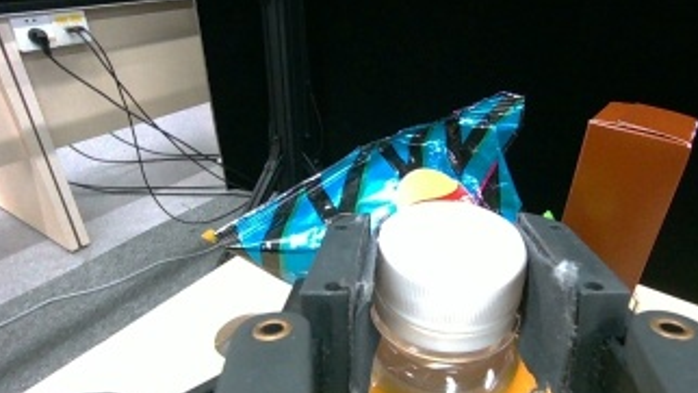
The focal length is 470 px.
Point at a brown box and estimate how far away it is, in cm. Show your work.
Pixel: (636, 148)
Edge pixels: (576, 173), (668, 204)
Apparent size = sqrt((668 - 576)^2 + (204 - 173)^2) = 97 px
Actual size ≈ 4.7 cm
Distance = focal length * actual size / apparent size = 470 * 4.7 / 97 = 22.8 cm
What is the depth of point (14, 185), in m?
1.439
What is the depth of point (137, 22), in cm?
134.7
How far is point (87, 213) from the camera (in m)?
1.614
